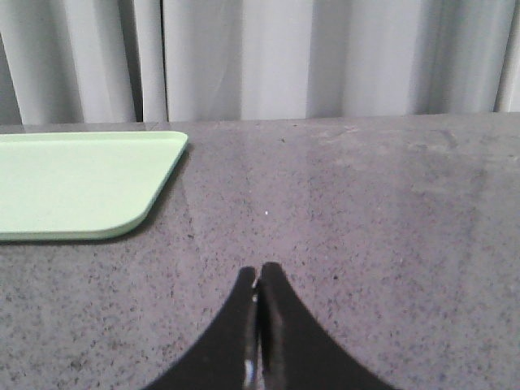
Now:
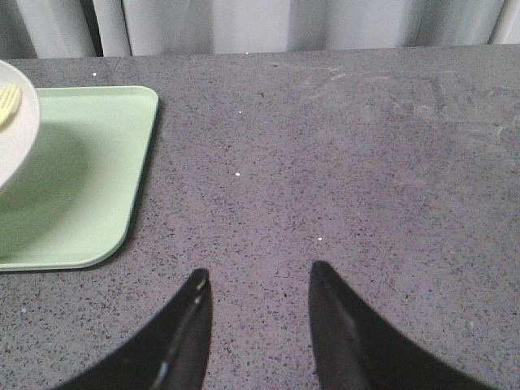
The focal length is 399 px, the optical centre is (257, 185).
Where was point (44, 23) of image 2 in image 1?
[96, 93]
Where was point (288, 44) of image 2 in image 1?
[307, 114]
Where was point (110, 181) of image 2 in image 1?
[135, 187]
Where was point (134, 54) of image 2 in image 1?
[170, 121]
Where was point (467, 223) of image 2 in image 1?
[494, 216]
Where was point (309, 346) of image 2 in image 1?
[330, 300]
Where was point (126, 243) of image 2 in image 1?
[144, 225]
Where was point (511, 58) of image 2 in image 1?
[518, 118]
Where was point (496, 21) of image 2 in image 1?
[497, 91]
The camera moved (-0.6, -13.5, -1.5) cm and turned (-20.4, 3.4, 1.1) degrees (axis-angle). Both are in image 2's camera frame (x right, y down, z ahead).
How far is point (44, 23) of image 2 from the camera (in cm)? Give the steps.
In image 1: (96, 93)
Lens distortion: small
Corrected for the turn = (96, 93) rotated by (20.4, -3.4, -1.1) degrees = (34, -79)
Parallax in y = -79 - 23 = -102 px
Pixels from centre = -79 - 185 = -264 px
Depth = (focal length * move down - pixels from centre * move ahead) / parallax = (399 * (-13.5) - (-264) * (-1.5)) / (-102) = (-5386.5 - 396) / (-102) = -5782.5 / (-102) = 56.7 cm
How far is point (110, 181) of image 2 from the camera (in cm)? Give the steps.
In image 1: (135, 187)
Lens distortion: small
Corrected for the turn = (135, 187) rotated by (20.4, -3.4, -1.1) degrees = (98, 40)
Parallax in y = 40 - 181 = -141 px
Pixels from centre = 40 - 185 = -145 px
Depth = (focal length * move down - pixels from centre * move ahead) / parallax = (399 * (-13.5) - (-145) * (-1.5)) / (-141) = (-5386.5 - 217.5) / (-141) = -5604 / (-141) = 39.7 cm
